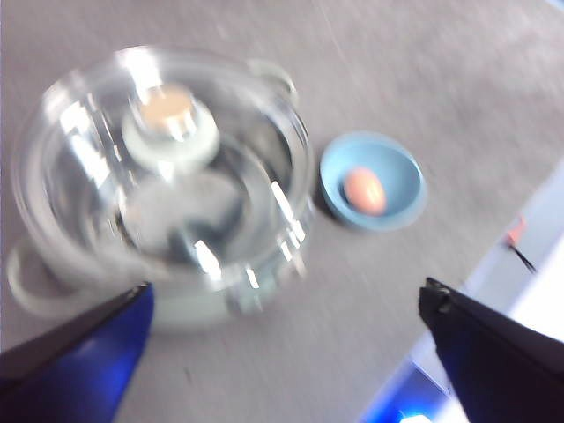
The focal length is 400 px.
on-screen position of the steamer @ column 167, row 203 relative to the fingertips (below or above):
Above
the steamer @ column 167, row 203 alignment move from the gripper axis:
Left: 133mm, down: 74mm
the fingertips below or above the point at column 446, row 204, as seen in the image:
Below
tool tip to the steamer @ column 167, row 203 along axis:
303mm
